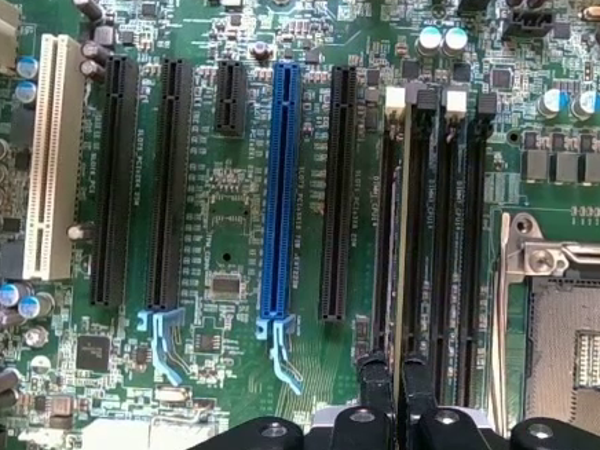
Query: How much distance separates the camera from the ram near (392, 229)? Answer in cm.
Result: 19.2 centimeters.
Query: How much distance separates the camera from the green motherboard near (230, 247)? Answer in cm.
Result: 20.0 centimeters.
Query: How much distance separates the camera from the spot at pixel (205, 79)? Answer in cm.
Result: 20.4 centimeters.
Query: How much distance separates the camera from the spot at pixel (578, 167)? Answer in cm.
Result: 18.4 centimeters.
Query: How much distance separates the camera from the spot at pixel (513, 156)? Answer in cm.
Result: 19.0 centimeters.
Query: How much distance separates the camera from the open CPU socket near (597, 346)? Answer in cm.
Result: 18.3 centimeters.
